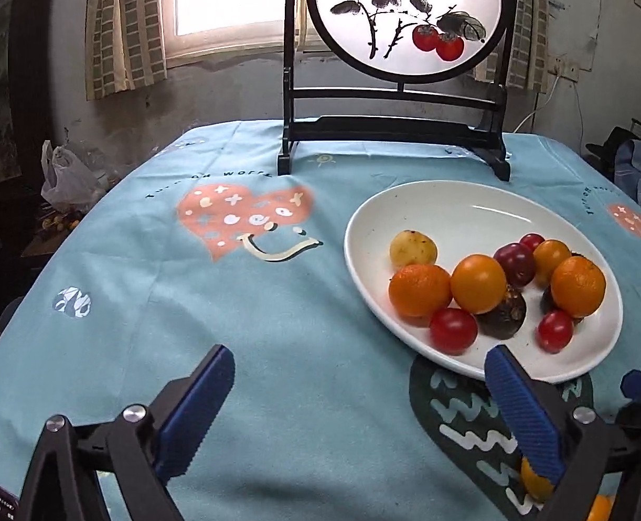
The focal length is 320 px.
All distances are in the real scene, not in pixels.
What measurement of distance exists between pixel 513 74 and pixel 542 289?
89.9 cm

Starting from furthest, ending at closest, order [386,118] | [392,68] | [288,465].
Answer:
[386,118] → [392,68] → [288,465]

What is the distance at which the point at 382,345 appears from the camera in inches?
8.35

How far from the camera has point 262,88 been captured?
3.250ft

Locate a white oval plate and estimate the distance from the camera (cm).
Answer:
[463,205], 33.0 cm

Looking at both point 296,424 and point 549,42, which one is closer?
point 296,424

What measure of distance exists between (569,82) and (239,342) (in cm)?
144.3

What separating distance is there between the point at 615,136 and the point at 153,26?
1.729 m

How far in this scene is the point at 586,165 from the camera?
19.38 inches

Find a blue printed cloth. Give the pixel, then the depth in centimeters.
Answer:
(200, 290), 25.4 centimeters

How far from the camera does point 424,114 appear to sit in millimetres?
1012

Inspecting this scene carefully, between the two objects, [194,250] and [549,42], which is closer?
[194,250]

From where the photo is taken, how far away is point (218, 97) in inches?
39.58

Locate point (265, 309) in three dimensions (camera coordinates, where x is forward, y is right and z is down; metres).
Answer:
(0.240, -0.042, 0.037)

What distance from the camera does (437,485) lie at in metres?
0.136

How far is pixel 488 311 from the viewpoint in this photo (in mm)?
197

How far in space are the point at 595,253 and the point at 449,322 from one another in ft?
0.665

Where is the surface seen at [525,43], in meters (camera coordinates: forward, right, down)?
(0.696, 0.627, -0.698)

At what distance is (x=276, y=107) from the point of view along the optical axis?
3.385 ft

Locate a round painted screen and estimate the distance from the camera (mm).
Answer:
[407,2], 346 mm
